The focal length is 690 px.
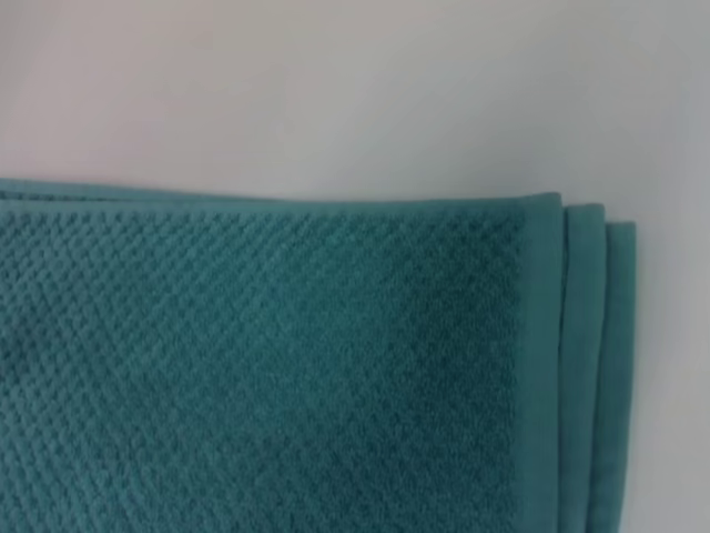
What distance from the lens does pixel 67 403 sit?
0.940ft

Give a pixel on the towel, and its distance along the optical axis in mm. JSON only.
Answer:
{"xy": [276, 366], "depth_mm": 280}

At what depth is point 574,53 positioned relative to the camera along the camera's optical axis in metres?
0.286

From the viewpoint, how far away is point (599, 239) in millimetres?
273

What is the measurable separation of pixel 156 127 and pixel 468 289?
0.152m

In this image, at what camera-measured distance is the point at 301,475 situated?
0.893 feet

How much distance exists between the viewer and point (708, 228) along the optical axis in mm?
272

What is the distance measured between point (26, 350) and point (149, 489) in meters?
0.078

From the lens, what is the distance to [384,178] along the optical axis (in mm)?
286

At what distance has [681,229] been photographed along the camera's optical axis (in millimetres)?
273

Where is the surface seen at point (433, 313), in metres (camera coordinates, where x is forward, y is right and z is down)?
(0.274, 0.038, 0.021)

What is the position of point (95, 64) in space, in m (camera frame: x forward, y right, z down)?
(0.312, -0.108, -0.088)

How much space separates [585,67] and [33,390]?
0.864 ft

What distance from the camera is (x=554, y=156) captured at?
278 mm

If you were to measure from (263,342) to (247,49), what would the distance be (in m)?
0.129
